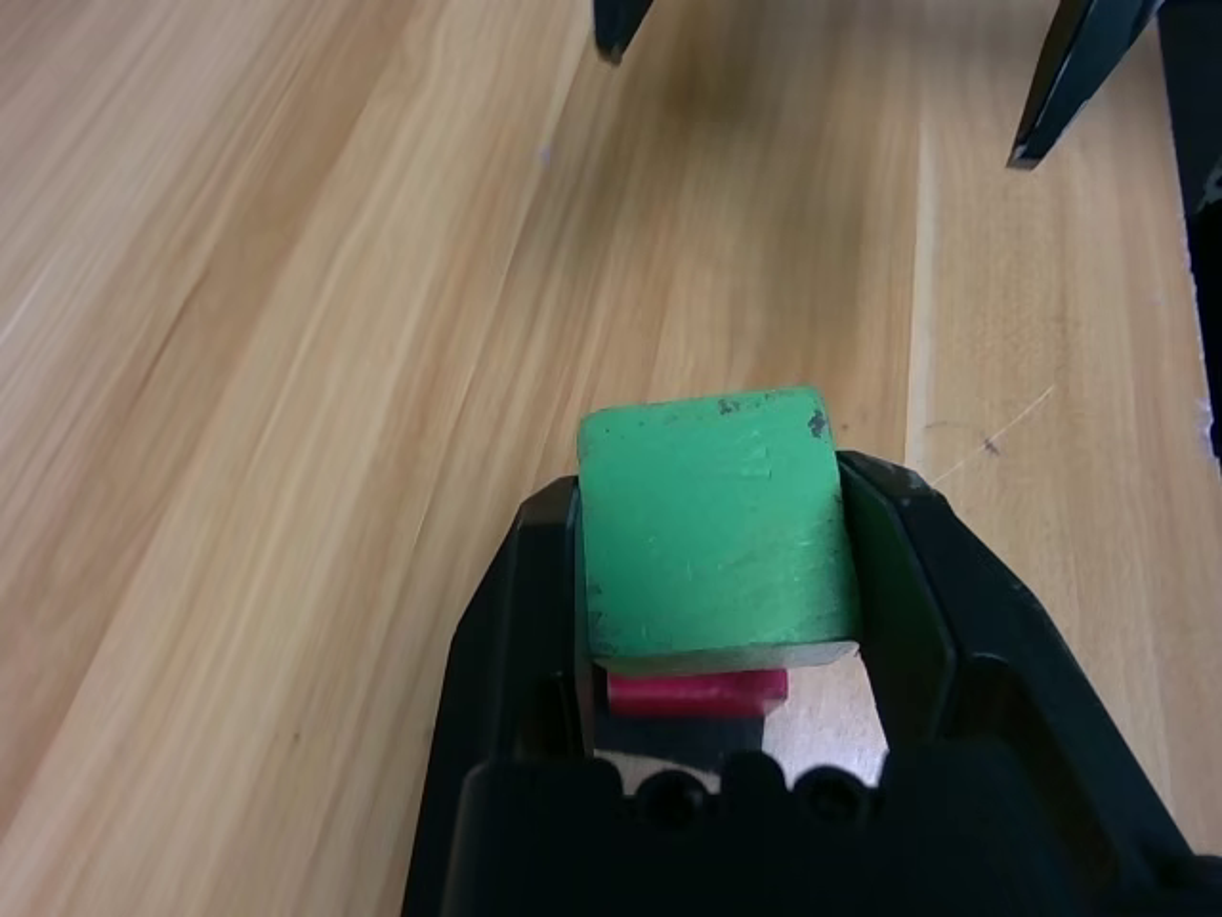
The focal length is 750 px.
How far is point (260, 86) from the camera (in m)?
0.288
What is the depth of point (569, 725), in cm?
8.7
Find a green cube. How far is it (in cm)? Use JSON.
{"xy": [715, 520], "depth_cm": 12.2}
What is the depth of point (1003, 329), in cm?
24.5
